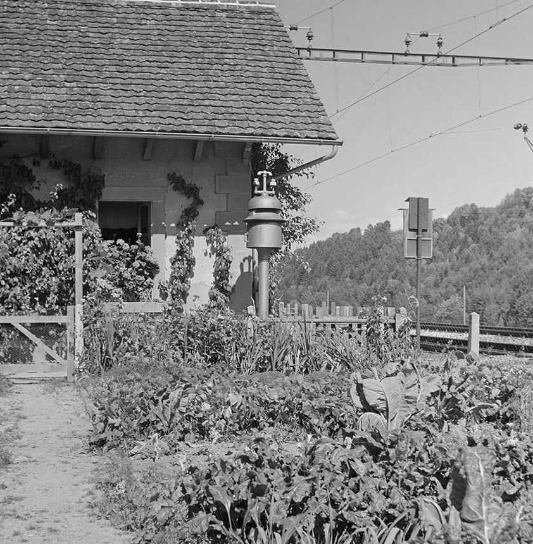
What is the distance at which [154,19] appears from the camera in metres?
16.8

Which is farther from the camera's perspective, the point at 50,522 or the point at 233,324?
the point at 233,324

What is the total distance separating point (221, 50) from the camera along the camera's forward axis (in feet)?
52.9

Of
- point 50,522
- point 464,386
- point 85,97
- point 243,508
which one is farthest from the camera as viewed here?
point 85,97

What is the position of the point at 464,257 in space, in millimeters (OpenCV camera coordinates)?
(14142, -1062, 63457)

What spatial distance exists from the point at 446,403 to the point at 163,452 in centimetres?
229

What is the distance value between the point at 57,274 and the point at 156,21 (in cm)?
604

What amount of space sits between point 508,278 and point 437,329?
23.2 m

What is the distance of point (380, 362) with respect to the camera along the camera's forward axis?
11.0 m

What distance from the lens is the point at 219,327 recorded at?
11741 mm

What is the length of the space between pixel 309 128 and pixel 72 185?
3.94 meters

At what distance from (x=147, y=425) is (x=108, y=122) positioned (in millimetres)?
7150

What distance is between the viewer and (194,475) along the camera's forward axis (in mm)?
5102

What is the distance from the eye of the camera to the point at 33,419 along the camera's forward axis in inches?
357

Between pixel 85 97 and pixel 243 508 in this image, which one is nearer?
pixel 243 508

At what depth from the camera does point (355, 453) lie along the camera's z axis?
499cm

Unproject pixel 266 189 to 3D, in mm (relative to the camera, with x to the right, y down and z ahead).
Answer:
(-6, -1361, 14564)

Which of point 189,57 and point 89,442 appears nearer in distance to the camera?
point 89,442

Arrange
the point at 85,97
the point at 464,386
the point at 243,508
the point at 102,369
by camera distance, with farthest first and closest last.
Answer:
the point at 85,97, the point at 102,369, the point at 464,386, the point at 243,508

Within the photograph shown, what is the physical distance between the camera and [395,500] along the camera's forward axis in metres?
4.50

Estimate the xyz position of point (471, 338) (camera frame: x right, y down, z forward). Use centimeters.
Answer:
(341, 111, 1478)

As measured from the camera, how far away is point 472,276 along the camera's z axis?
5586 centimetres

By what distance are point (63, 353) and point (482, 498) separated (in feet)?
32.6
